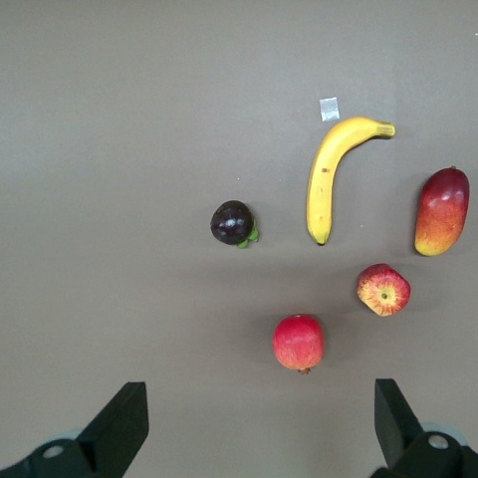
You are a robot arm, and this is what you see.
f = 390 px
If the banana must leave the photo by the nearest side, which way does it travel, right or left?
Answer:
right
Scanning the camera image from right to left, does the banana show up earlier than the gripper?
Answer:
yes
